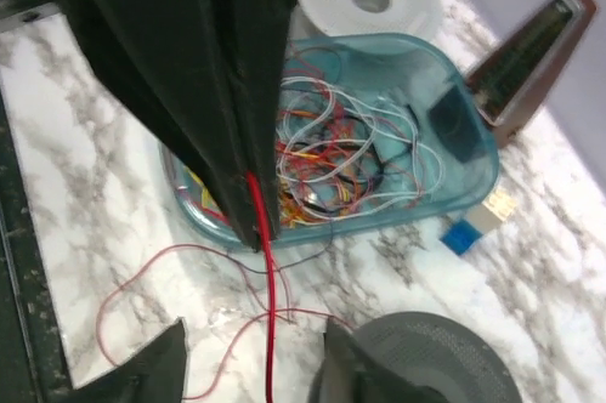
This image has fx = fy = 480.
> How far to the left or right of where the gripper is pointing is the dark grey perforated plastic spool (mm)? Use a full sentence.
The sideways correction needed to align the end effector with the dark grey perforated plastic spool is 157 millimetres right.
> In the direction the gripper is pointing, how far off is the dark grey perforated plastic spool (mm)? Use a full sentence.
Only counting the approach direction, the dark grey perforated plastic spool is forward of the fingertip plane by 157 millimetres.
